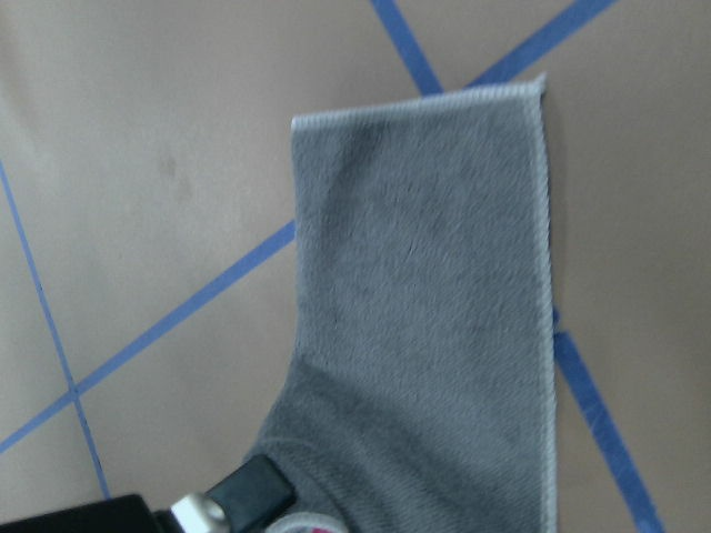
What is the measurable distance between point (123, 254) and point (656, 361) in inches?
13.56

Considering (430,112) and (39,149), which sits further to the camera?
(39,149)

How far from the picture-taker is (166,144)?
0.34 m

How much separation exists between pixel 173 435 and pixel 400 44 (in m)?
0.30

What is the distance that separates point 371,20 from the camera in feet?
0.81

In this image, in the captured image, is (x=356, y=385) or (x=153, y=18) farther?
(x=153, y=18)

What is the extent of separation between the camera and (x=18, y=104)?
1.477ft

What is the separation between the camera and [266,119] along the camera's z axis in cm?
29.2

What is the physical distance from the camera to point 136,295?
376 millimetres

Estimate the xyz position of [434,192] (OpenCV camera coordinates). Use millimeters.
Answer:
(36, -33, 233)

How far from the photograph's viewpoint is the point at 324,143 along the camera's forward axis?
0.873ft

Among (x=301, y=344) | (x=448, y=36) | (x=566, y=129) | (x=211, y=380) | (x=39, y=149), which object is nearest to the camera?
(x=566, y=129)

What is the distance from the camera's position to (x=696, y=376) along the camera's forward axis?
0.604ft

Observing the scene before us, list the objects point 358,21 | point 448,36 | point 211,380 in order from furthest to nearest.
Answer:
point 211,380 → point 358,21 → point 448,36

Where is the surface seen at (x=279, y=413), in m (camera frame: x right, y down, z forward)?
(-0.040, 0.078, 0.269)

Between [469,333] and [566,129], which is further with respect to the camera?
[469,333]

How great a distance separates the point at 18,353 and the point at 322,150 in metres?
0.40

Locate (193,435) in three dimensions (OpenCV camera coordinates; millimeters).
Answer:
(-111, 118, 351)

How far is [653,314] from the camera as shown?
19.0 centimetres

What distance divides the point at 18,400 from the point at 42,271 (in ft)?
0.48

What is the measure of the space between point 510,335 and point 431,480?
0.252 feet

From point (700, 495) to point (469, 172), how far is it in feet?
0.49

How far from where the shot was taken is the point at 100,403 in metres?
0.42
